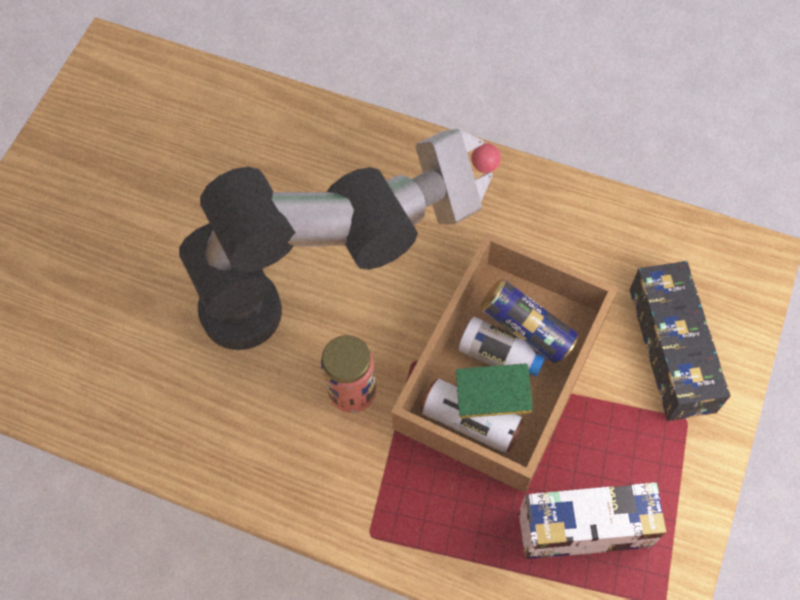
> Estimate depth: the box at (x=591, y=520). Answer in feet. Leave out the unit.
4
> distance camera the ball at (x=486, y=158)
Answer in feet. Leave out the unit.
5
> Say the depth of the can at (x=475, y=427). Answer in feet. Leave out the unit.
4
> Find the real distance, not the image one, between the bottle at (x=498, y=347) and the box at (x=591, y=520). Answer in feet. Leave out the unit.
1
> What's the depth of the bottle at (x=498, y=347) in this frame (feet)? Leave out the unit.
5
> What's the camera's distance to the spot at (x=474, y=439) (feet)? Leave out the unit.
5
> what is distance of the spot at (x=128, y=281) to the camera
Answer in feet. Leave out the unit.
5
